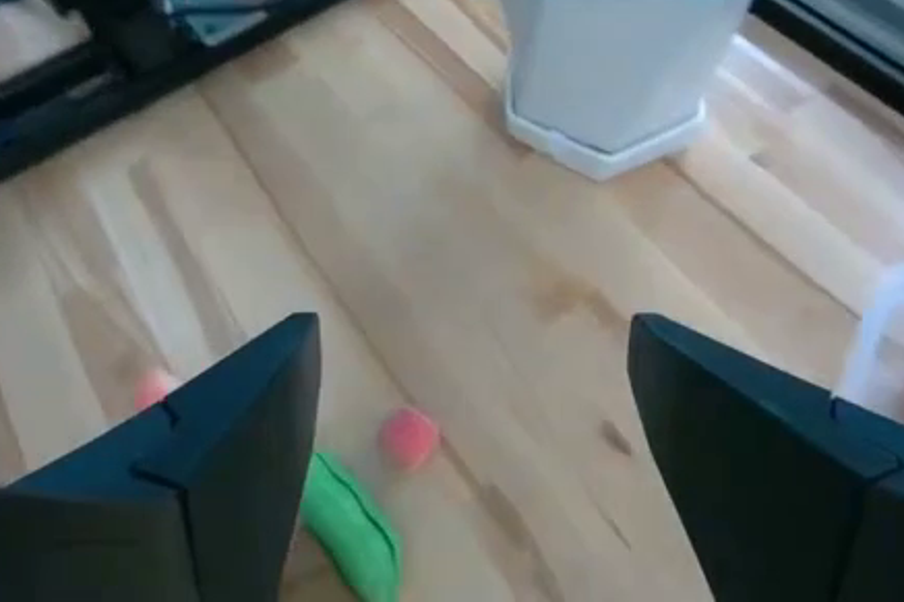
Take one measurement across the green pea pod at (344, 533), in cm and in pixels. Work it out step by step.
True span: about 2.7 cm
Opposite edges: (326, 547), (378, 509)
Span in the image = sqrt((378 - 326)^2 + (547 - 509)^2) = 64 px
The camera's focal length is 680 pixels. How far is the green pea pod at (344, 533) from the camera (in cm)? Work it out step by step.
Distance from the camera = focal length * true span / span in the image = 680 * 2.7 / 64 = 28.7 cm
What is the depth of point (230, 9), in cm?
47.8
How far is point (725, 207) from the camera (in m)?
0.394
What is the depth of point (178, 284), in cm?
40.4
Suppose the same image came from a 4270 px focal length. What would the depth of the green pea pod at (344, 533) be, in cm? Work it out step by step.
Distance from the camera = focal length * true span / span in the image = 4270 * 2.7 / 64 = 180.1 cm
